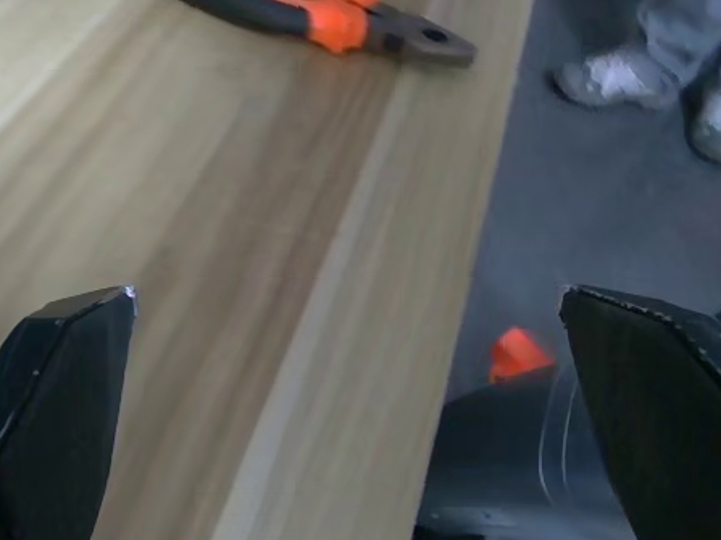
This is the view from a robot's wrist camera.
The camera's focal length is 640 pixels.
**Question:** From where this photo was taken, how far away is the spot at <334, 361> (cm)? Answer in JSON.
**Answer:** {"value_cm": 22.1}

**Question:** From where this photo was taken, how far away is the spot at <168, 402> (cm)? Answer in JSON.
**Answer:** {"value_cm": 19.8}

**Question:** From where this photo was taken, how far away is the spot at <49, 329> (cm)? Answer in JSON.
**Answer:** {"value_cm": 7.4}

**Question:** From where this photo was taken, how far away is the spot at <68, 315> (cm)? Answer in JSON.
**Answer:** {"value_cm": 7.8}

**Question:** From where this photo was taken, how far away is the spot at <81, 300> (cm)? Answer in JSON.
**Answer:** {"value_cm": 9.0}

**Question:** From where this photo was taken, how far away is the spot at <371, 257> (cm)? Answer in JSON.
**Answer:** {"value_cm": 24.8}

